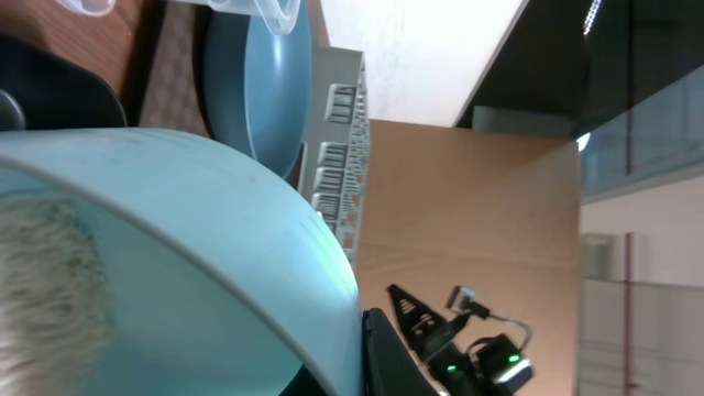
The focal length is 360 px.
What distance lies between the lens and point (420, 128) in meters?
1.173

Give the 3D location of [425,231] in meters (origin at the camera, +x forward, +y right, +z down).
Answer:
(1.119, 0.218, 0.103)

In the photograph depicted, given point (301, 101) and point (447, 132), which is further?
point (447, 132)

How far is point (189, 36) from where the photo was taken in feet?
0.883

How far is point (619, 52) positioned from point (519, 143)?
1.290 feet

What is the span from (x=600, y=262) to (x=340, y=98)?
2.261 m

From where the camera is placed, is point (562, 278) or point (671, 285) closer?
point (562, 278)

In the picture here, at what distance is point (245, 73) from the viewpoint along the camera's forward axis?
0.266 meters

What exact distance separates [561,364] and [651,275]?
1507mm

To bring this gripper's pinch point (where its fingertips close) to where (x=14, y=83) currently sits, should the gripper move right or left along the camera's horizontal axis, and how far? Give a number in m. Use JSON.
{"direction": "left", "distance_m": 0.136}

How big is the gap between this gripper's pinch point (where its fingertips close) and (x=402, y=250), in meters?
1.035

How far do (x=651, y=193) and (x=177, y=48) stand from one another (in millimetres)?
2221

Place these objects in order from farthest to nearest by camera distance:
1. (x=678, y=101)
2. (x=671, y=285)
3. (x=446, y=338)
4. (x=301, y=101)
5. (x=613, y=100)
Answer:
(x=671, y=285) → (x=678, y=101) → (x=613, y=100) → (x=446, y=338) → (x=301, y=101)

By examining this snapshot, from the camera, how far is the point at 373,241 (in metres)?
1.120

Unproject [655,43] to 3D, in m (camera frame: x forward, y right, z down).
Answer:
(0.783, 0.664, -0.344)

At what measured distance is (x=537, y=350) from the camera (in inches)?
41.40

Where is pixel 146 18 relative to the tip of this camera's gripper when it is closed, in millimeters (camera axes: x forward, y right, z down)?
(128, -131, -148)

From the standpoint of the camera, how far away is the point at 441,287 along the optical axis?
109.0cm

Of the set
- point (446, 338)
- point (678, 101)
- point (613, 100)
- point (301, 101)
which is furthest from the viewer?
point (678, 101)

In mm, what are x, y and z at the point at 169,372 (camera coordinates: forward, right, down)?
(125, -65, 61)

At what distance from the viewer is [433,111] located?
1106 millimetres

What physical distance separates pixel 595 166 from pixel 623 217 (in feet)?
1.069

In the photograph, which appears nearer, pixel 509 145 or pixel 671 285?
pixel 509 145

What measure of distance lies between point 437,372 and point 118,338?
0.498 m

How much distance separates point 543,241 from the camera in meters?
1.099

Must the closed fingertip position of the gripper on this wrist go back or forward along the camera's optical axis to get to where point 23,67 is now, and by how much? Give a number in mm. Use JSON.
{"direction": "forward", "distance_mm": 37}

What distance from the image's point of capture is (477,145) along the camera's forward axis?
1.156 m
